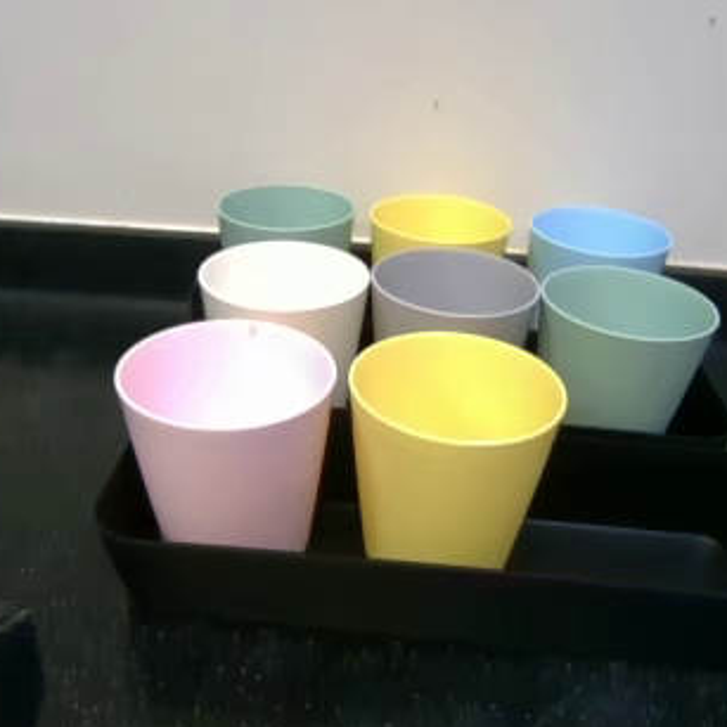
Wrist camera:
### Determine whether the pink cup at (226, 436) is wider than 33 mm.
yes

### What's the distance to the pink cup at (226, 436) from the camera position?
0.241 m

